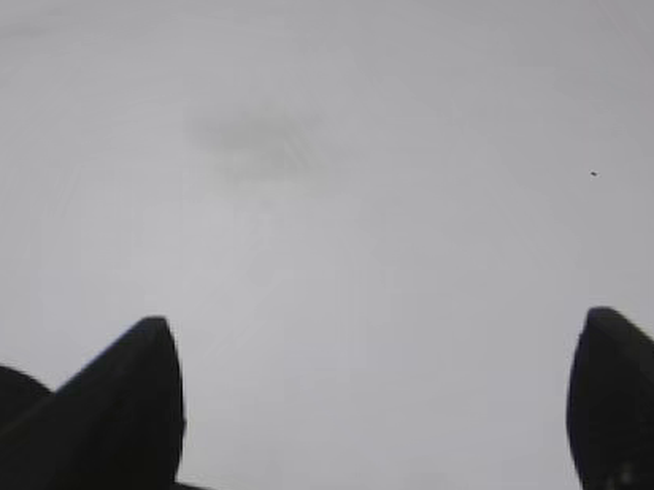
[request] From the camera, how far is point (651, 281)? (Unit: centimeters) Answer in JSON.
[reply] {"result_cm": 29.1}
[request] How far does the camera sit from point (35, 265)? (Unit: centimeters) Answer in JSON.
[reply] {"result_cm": 30.9}
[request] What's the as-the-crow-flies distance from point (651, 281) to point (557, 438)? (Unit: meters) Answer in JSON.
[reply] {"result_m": 0.071}
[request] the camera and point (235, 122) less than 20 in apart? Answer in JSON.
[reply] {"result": true}
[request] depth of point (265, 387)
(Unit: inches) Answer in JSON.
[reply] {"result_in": 11.3}
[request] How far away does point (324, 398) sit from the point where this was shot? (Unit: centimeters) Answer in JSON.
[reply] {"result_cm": 28.5}
